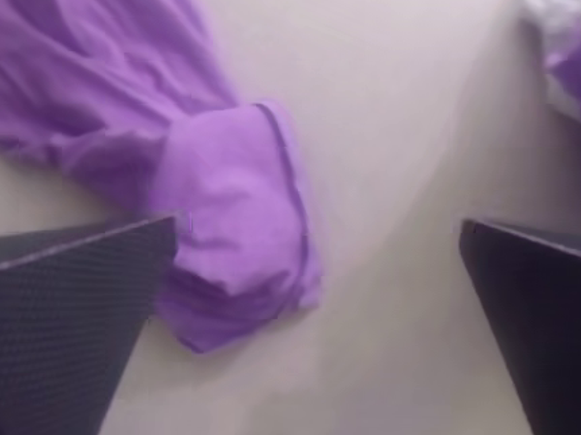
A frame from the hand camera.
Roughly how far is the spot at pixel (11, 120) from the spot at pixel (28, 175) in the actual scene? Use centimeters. around 4.8 centimeters
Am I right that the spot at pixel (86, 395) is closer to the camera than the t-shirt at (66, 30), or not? yes
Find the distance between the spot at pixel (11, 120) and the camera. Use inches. around 12.7 inches
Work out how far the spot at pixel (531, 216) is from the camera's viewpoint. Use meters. around 0.305 meters
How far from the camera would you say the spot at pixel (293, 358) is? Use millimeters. around 334 millimeters
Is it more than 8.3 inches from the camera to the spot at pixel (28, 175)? yes
